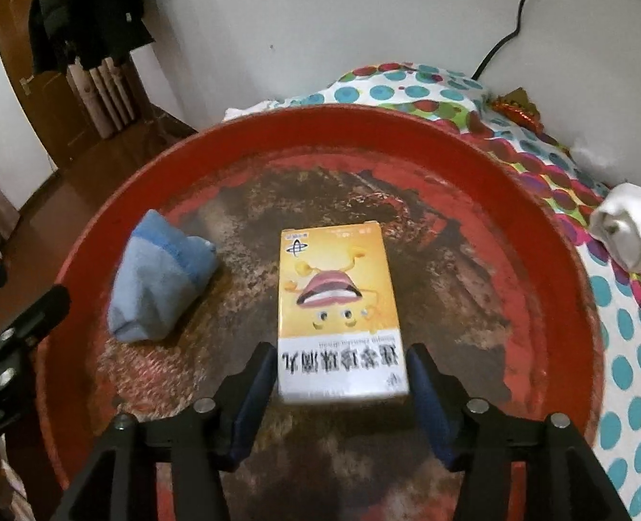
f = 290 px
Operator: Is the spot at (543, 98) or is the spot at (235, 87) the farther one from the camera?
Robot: the spot at (235, 87)
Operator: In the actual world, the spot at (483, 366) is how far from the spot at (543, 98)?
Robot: approx. 30.8 centimeters
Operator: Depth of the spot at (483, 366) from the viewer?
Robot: approx. 12.7 centimeters
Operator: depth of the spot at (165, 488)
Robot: approx. 10.4 centimeters
